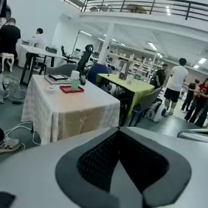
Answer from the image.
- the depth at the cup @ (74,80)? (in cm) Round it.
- around 89 cm
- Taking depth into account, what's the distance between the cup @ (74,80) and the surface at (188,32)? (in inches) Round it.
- around 132 in
